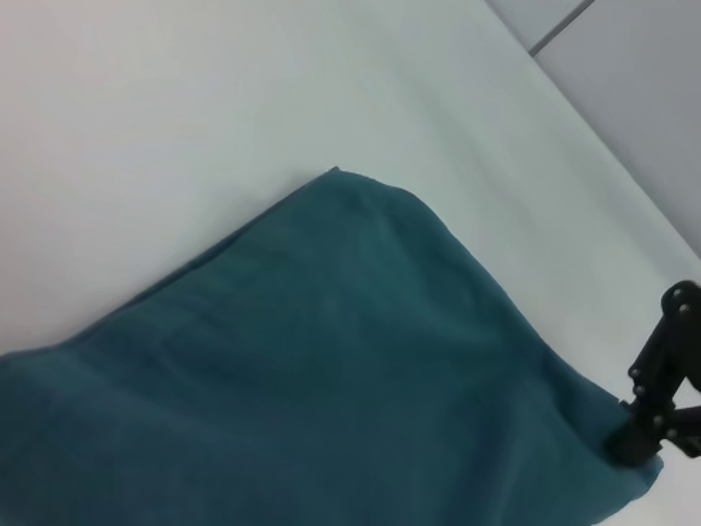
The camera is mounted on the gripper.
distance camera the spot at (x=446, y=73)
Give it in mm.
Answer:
642mm
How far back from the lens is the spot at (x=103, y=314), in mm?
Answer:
316mm
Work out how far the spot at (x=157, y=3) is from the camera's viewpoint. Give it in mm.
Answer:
450mm
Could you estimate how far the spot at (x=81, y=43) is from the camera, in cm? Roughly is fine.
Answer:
39cm
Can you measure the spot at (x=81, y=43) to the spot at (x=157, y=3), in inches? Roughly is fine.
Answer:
3in
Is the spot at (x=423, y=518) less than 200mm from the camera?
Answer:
no
